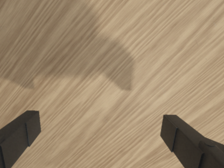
real distance point (179, 10) to point (16, 61): 19.2 cm
camera-nearest of point (179, 10) and point (154, 107): point (179, 10)
point (54, 31) depth: 15.3 cm
point (16, 61) distance from viewpoint: 15.7 cm
